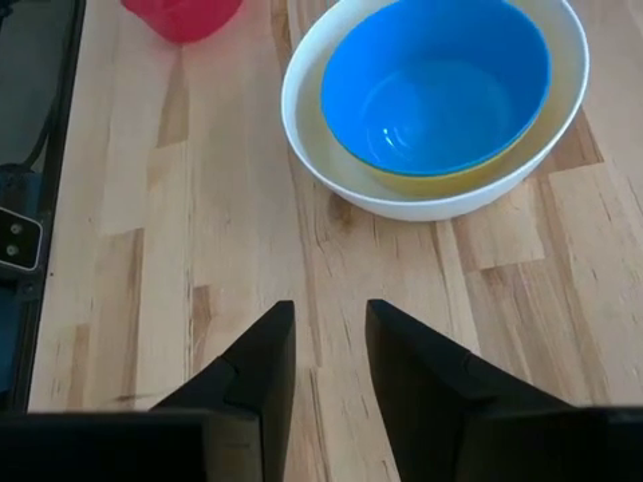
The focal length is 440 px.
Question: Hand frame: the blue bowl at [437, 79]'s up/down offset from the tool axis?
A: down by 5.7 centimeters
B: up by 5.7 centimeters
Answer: B

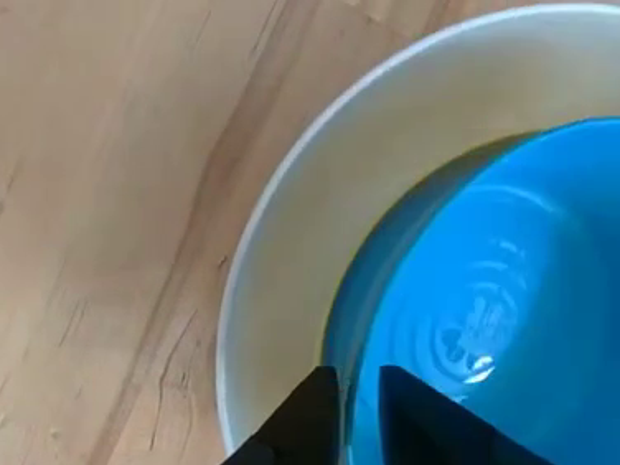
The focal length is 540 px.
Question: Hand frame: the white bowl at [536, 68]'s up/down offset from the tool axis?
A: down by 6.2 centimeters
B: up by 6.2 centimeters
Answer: B

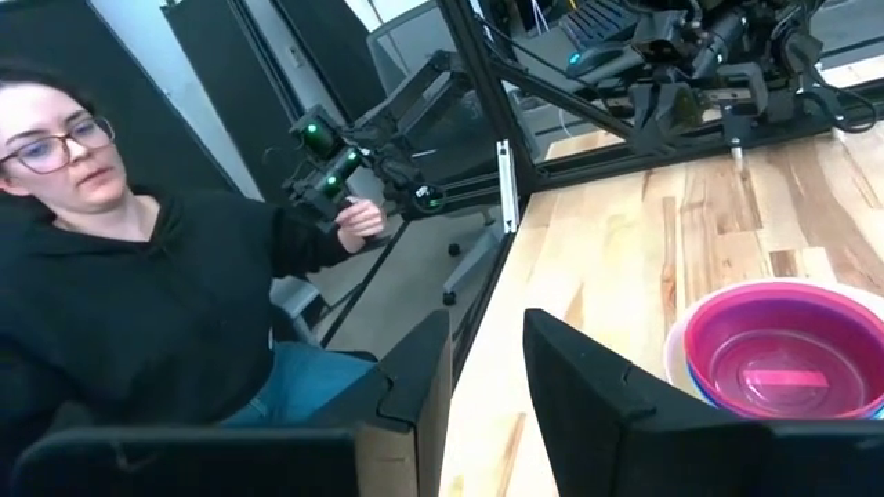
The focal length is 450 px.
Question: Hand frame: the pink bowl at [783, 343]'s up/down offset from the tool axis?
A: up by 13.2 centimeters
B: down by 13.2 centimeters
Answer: B

